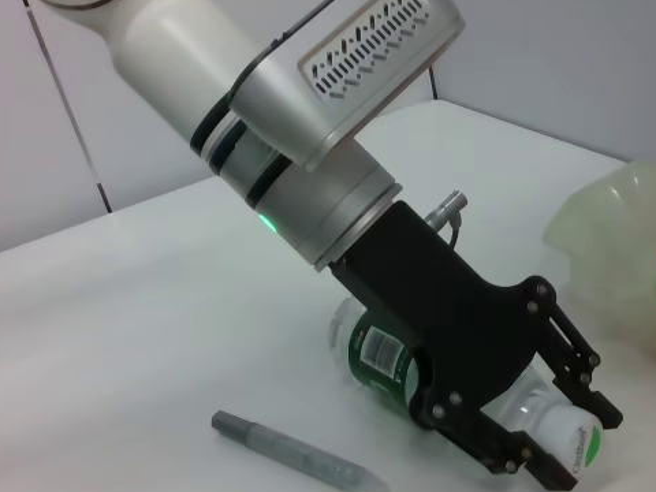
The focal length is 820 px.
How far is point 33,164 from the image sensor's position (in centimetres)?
85.5

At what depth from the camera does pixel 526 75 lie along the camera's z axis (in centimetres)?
80.6

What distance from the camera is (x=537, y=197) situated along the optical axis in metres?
0.695

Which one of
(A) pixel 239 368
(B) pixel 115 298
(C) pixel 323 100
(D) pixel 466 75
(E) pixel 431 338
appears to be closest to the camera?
(C) pixel 323 100

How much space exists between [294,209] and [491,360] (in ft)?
0.358

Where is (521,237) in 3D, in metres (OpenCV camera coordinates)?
(0.151, -0.007, 0.639)

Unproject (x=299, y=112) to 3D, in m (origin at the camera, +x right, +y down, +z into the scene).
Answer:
(-0.010, -0.050, 0.312)

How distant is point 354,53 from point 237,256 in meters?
0.426

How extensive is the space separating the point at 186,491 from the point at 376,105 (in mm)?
259

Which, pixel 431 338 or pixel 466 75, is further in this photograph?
pixel 466 75

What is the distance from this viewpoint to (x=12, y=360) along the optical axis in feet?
2.123

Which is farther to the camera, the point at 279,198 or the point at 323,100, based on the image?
the point at 279,198

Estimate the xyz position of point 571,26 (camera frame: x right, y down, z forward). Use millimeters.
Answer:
(212, -191, 716)

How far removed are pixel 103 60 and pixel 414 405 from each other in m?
0.605

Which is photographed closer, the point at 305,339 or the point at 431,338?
the point at 431,338

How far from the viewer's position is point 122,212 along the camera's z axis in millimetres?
885

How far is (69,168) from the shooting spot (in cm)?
87.1

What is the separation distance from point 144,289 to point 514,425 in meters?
0.405

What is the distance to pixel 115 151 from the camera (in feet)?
2.896

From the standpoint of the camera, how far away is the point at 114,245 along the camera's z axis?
80.7 cm

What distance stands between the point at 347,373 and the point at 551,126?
1.294ft

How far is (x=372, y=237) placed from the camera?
359 millimetres

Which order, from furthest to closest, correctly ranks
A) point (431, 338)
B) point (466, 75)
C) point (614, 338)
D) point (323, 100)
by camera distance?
point (466, 75)
point (614, 338)
point (431, 338)
point (323, 100)
